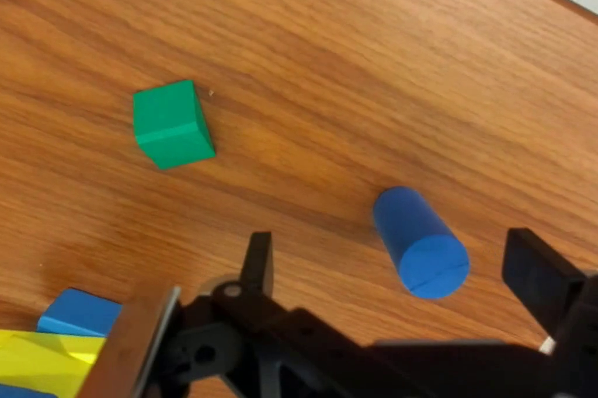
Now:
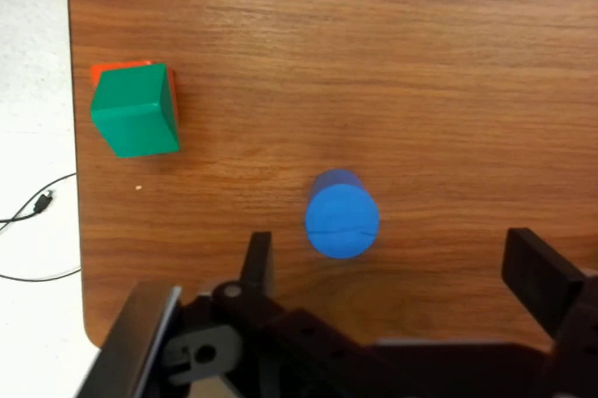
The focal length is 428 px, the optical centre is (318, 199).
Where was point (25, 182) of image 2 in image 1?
out of view
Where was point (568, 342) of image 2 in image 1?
on the gripper
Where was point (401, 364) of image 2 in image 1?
on the gripper
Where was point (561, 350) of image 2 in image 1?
on the gripper
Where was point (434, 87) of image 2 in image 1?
out of view
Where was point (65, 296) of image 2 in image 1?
out of view
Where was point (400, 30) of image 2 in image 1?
out of view
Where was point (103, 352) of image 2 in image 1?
on the gripper
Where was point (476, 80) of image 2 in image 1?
out of view
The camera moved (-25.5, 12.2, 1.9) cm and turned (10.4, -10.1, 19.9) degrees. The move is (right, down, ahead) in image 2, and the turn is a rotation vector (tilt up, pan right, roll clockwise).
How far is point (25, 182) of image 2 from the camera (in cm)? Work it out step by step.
Same point in image 1: out of view, so can't triangulate
Depth by eye ≈ 95.8 cm
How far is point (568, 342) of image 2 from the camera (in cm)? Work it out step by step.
Same point in image 1: it moves with the camera, so can't triangulate
Depth by eye ≈ 8.9 cm
